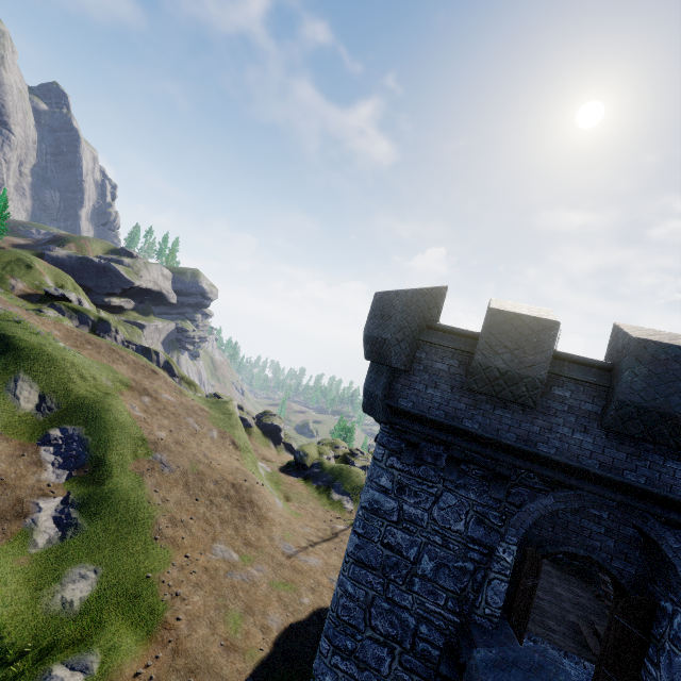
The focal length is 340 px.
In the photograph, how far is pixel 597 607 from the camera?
11227mm

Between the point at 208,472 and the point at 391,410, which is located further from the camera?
the point at 208,472

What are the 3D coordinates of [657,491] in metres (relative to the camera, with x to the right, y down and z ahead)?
(5.83, 2.77, 6.27)

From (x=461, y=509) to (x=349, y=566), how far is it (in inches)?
125

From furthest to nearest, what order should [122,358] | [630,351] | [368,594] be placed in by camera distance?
1. [122,358]
2. [368,594]
3. [630,351]

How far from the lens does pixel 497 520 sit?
751cm

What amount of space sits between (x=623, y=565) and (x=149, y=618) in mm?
20619

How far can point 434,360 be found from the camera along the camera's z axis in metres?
7.93

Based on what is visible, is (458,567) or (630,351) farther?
(458,567)

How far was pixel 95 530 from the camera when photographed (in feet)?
69.8

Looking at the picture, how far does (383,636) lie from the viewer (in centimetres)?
797

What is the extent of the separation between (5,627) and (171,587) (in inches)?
270

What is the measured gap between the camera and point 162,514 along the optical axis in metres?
23.8

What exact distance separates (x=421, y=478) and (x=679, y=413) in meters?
4.97

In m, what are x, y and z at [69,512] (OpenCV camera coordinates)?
(-17.51, 11.11, 22.02)

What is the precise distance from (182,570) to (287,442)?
47.0 meters

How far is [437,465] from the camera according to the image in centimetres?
806

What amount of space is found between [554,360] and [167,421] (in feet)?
117

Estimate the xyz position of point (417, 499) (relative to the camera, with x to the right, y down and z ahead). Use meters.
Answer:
(1.84, 3.79, 8.11)

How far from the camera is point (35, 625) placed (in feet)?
52.7

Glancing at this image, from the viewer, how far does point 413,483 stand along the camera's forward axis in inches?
322

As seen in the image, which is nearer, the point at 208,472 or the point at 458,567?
the point at 458,567

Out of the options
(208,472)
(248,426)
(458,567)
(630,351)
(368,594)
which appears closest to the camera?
(630,351)
